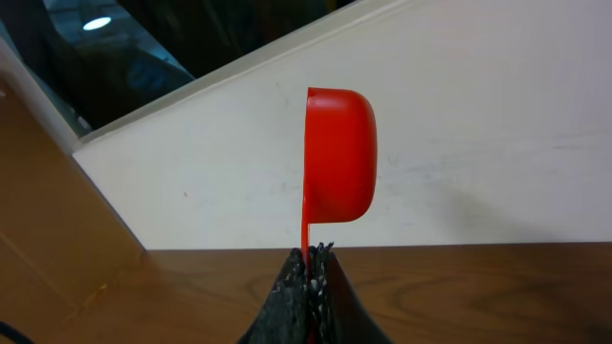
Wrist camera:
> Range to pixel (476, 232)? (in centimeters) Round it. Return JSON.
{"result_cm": 46}
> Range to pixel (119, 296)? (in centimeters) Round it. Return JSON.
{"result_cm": 79}
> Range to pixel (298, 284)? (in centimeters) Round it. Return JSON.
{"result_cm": 8}
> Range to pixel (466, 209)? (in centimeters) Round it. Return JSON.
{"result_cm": 45}
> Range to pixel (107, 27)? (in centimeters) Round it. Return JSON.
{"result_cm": 77}
